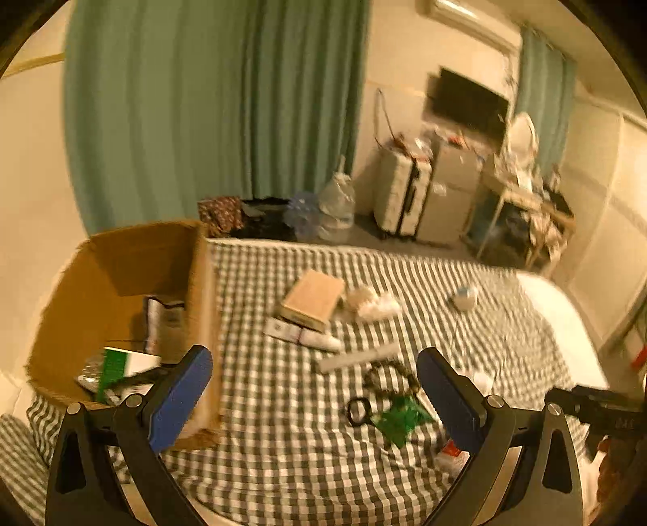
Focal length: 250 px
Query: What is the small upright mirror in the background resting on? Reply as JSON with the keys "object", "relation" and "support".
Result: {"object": "mirror", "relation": "on", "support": "table"}
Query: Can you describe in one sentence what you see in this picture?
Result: A bedroom is seen past two dark gripper jaws, with a bed holding a large open box and assorted small items, and curtains, a suitcase, a small fridge and a wall-mounted TV behind it.
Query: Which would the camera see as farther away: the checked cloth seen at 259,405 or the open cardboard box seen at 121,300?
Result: The open cardboard box.
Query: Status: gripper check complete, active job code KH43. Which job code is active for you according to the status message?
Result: The active job code is KH43.
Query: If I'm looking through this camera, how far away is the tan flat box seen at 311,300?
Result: Approximately 14.8in.
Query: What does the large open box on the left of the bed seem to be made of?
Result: It seems to be made of brown corrugated cardboard.
